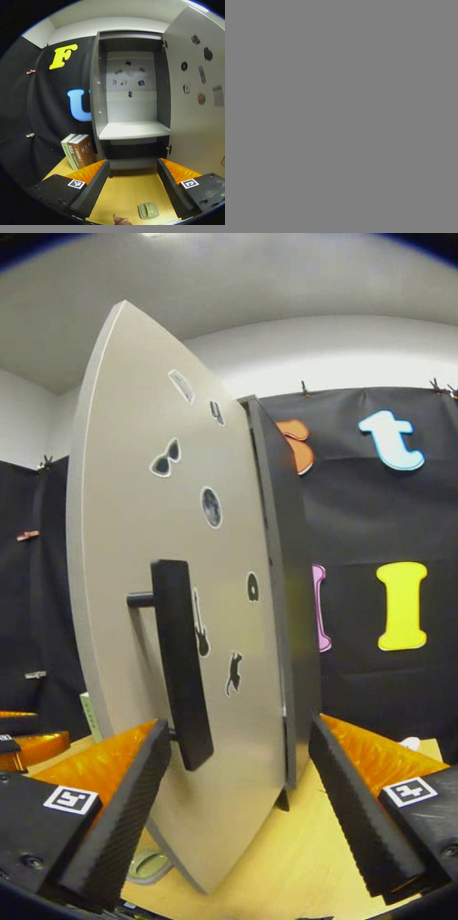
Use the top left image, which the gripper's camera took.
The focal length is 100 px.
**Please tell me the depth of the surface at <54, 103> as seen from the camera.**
Roughly 35.1 inches

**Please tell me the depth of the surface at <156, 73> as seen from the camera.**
Roughly 24.2 inches

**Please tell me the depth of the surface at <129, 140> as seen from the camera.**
Roughly 27.3 inches

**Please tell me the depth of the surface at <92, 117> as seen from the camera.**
Roughly 17.2 inches

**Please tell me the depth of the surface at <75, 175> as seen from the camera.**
Roughly 3.7 inches

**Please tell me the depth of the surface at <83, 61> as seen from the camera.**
Roughly 33.6 inches

